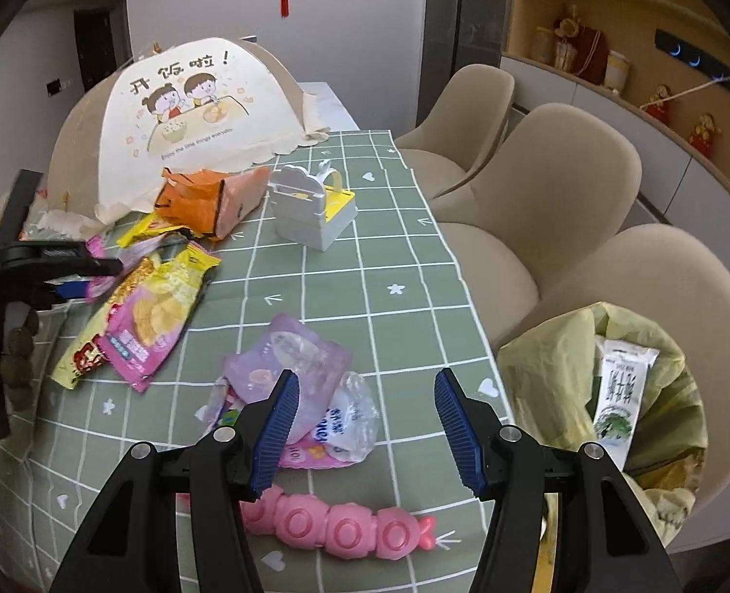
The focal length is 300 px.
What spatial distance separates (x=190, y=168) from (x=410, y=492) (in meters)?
0.461

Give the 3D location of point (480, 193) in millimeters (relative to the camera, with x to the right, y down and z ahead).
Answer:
(341, -307, 805)

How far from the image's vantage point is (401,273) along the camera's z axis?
258mm

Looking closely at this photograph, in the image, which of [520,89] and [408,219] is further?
[520,89]

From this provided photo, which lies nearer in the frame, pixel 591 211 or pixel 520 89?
pixel 591 211

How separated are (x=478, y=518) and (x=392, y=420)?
8.7 centimetres

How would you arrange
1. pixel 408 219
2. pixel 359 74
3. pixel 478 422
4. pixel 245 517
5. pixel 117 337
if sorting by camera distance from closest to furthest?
pixel 478 422
pixel 245 517
pixel 117 337
pixel 408 219
pixel 359 74

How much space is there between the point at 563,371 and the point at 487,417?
126mm

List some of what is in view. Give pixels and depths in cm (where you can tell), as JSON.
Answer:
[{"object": "white box", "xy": [313, 208], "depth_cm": 24.1}, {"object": "yellow-green trash bag", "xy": [560, 364], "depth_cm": 17.0}, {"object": "white-and-green packet", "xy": [619, 393]}, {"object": "purple wrapper", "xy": [293, 359], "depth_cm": 20.0}, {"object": "pink beaded toy", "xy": [347, 529], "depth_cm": 11.6}]

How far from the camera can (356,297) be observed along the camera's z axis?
0.787 ft

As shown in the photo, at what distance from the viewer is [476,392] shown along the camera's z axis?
0.190 m

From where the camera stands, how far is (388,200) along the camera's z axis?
333 mm

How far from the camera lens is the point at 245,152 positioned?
39.8cm

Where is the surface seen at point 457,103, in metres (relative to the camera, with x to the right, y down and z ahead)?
(0.364, -0.768, 0.973)

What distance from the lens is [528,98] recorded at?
76.1cm

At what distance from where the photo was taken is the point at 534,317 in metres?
0.303

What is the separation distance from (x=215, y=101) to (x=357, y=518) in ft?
1.720

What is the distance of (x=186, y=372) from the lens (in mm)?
193
